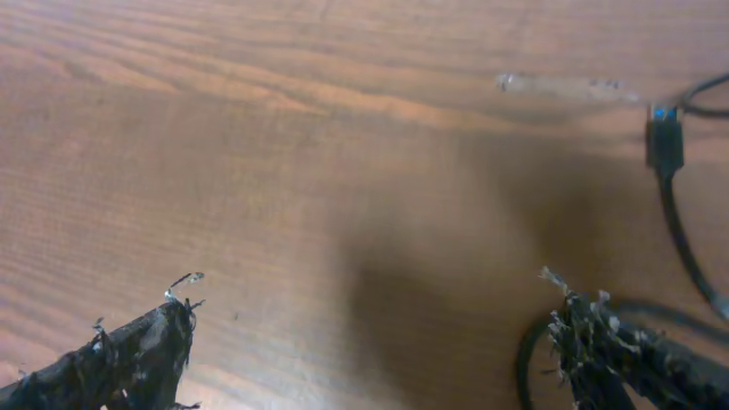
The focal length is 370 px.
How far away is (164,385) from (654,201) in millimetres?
223

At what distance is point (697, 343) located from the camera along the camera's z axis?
0.515 ft

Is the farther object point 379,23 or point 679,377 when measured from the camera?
point 379,23

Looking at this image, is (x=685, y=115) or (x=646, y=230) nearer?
(x=646, y=230)

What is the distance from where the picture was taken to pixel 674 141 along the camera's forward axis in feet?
0.651

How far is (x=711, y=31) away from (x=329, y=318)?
0.290 metres

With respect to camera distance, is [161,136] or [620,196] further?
[161,136]

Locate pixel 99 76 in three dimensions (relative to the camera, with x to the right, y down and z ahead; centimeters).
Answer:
(-18.7, -9.1, 26.2)

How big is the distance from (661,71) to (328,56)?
0.676ft

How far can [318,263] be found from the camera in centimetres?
18.8

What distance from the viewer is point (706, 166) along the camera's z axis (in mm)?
191

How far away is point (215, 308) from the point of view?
0.599ft

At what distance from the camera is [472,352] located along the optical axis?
0.164 meters

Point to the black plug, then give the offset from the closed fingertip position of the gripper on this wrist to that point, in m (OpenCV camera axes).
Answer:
(663, 144), offset (0.164, -0.067, 0.104)

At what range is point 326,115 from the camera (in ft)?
0.749

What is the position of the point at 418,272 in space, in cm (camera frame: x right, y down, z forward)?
(2.8, 3.4, 18.1)

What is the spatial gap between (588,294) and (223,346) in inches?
6.78

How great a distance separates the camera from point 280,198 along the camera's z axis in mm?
206
